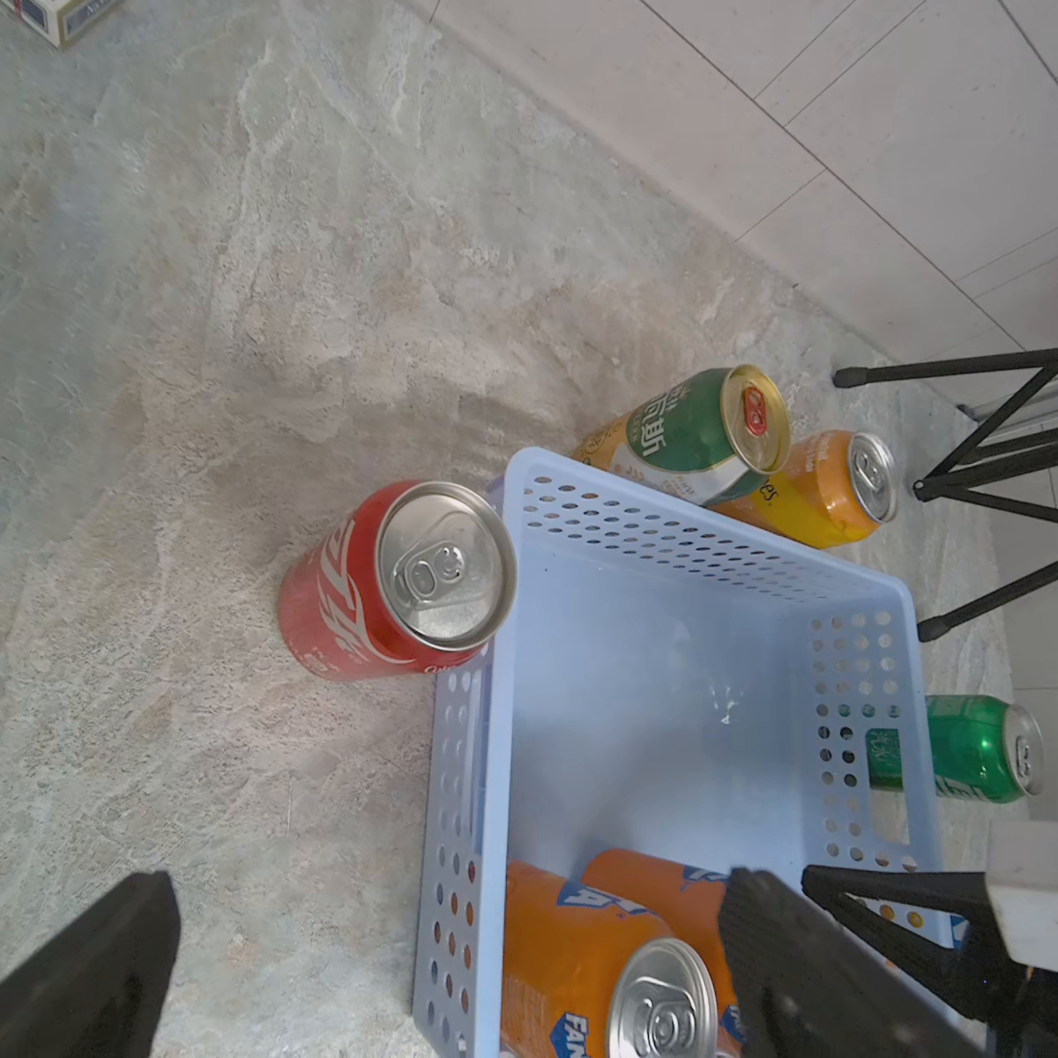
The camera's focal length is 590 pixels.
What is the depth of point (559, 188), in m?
0.42
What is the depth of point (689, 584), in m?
0.41
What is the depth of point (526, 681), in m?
0.33
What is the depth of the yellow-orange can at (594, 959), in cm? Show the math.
Real span ≈ 7.2 cm
Edges: (502, 959), (700, 959)
Apparent span = 700 - 502 = 198 px
Depth = focal length · real span / apparent span = 590 · 7.2 / 198 = 21.5 cm
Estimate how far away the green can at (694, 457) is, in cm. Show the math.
Real span ≈ 5.9 cm
Edges: (660, 394), (717, 500)
Apparent span = √((717 - 660)² + (500 - 394)²) = 120 px
Depth = focal length · real span / apparent span = 590 · 5.9 / 120 = 29.0 cm
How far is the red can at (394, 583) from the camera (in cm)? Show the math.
Real span ≈ 5.9 cm
Edges: (341, 524), (464, 661)
Apparent span = √((464 - 341)² + (661 - 524)²) = 184 px
Depth = focal length · real span / apparent span = 590 · 5.9 / 184 = 18.9 cm
